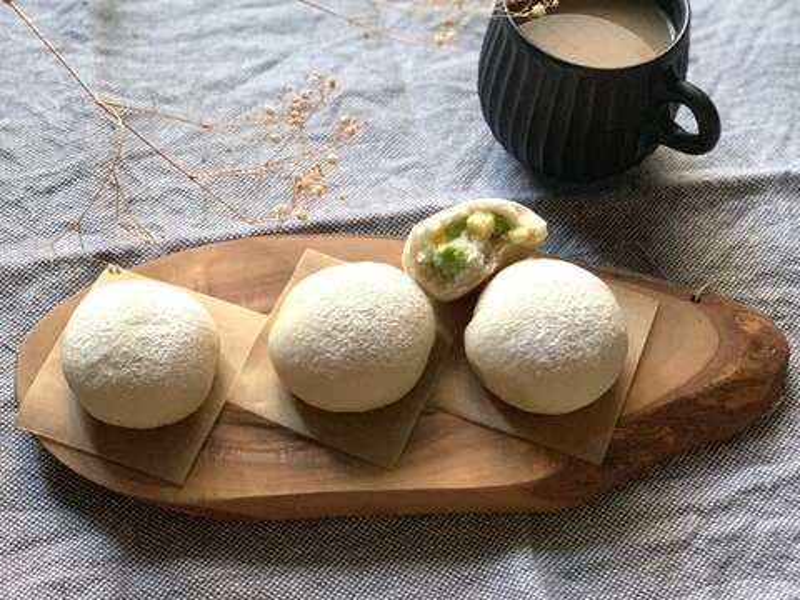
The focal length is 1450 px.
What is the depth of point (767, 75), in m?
0.902
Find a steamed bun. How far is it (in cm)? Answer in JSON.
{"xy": [352, 337], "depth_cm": 70.9}
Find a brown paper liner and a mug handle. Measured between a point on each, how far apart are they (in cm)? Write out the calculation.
Brown paper liner: pixel (140, 444), depth ≈ 72.2 cm
Mug handle: pixel (700, 114), depth ≈ 75.8 cm
Difference across the image ≈ 33.3 cm
Depth difference = 75.8 - 72.2 = 3.6 cm
Total distance = √(difference across the image² + depth difference²) = √(33.3² + 3.6²) = 33.5 cm
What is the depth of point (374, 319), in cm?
71.3
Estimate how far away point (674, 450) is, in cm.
74.4
